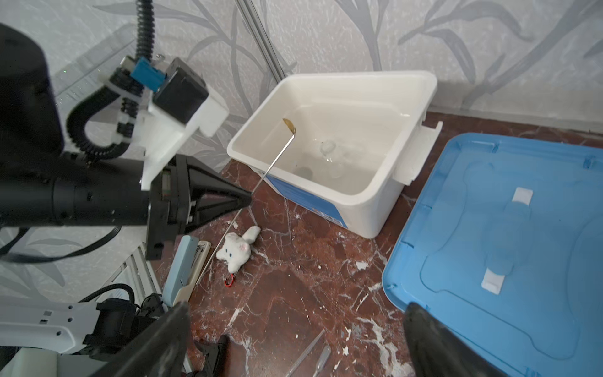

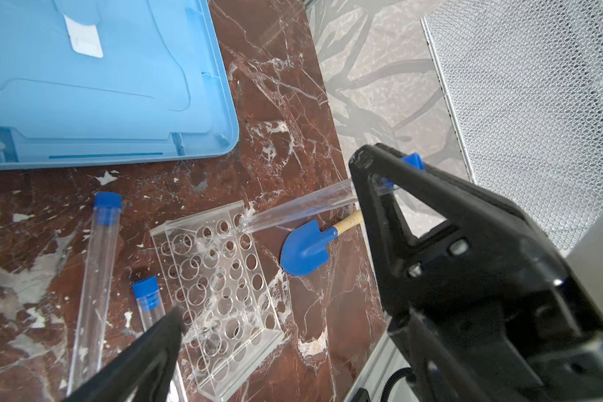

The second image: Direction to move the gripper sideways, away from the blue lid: right.
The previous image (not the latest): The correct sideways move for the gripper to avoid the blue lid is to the left.
